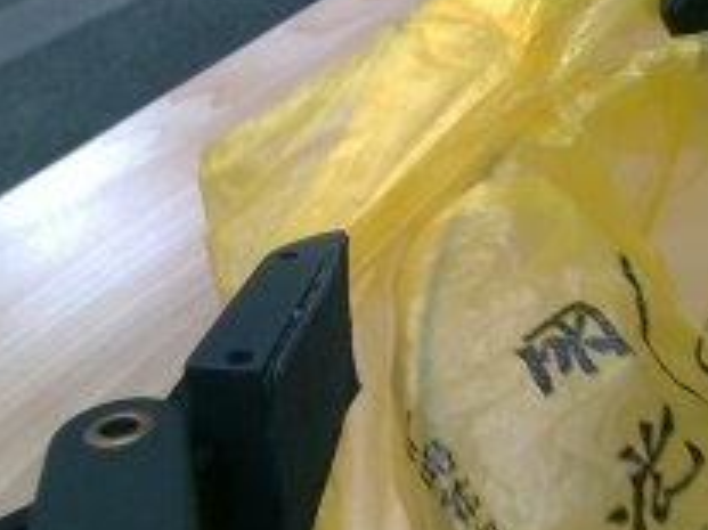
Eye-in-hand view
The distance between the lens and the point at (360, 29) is 42 centimeters.
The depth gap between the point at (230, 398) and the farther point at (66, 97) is 136 centimeters.
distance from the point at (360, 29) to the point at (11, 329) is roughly 23 centimeters
